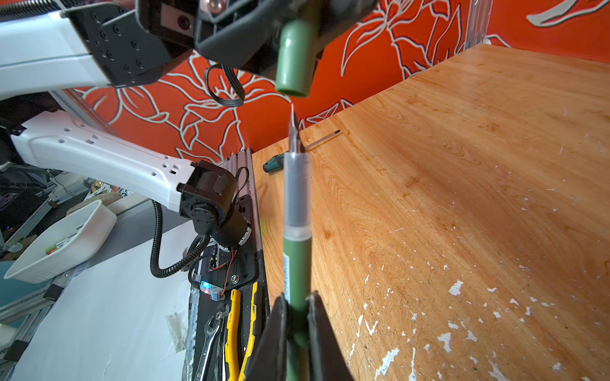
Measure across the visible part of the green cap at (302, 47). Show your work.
Physical size ≈ 1.3 cm
Opposite edges: (280, 45), (315, 49)
Size in the image = √((315 - 280)² + (49 - 45)²) = 35 px
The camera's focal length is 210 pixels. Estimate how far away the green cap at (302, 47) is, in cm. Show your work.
Distance = focal length × physical size / size in the image = 210 × 1.3 / 35 = 7.8 cm
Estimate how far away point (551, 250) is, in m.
0.242
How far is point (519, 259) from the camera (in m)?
0.246
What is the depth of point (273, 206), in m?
0.451
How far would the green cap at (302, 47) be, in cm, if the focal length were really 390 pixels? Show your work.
Distance = focal length × physical size / size in the image = 390 × 1.3 / 35 = 14.5 cm
